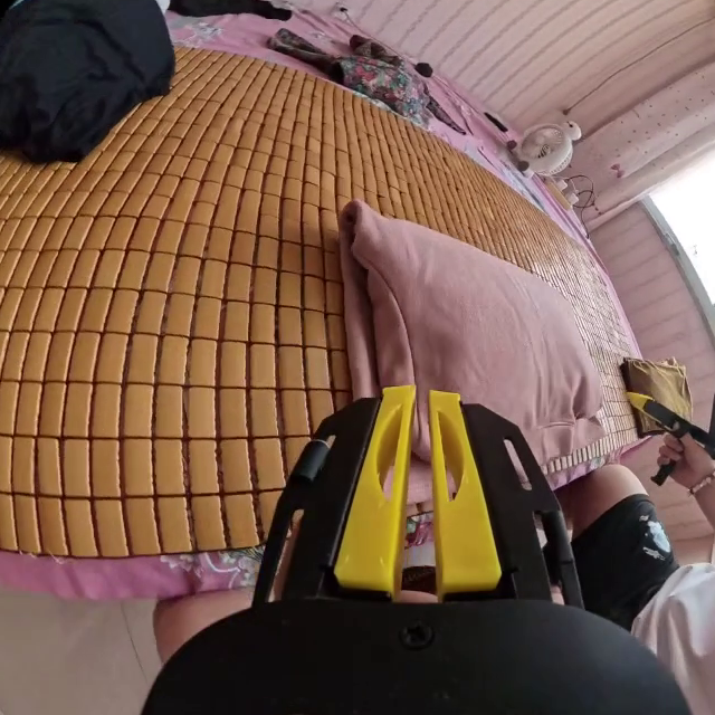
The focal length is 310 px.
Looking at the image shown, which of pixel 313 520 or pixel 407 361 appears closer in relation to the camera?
pixel 313 520

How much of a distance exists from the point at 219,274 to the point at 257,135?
0.918 ft

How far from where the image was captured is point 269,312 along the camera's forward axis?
305 millimetres

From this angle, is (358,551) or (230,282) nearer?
(358,551)

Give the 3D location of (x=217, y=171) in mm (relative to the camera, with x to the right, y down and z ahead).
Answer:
(-188, -234, 351)

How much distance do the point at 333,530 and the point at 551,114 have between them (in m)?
2.72

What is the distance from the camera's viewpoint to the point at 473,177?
766mm

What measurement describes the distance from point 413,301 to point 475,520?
0.29m

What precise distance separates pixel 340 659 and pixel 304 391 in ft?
0.83

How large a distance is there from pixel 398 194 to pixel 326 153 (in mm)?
144

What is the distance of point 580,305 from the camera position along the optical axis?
0.82 metres

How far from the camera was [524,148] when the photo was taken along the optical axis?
1.15 m

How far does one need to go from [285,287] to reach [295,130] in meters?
0.34

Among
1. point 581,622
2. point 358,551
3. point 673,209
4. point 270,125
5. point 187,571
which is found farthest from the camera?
point 673,209

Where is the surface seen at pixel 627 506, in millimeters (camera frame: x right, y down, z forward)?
(528, 297, 423)

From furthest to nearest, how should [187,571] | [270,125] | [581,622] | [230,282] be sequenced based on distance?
[270,125] → [230,282] → [187,571] → [581,622]

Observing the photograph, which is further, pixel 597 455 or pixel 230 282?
pixel 597 455

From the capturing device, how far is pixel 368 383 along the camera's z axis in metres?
0.31

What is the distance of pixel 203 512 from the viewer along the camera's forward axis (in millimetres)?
211

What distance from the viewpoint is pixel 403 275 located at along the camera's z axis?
0.33m

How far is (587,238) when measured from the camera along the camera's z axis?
4.308ft

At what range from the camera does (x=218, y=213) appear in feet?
1.06

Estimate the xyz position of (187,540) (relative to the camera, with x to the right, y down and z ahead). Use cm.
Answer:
(-13.5, 12.9, 19.7)
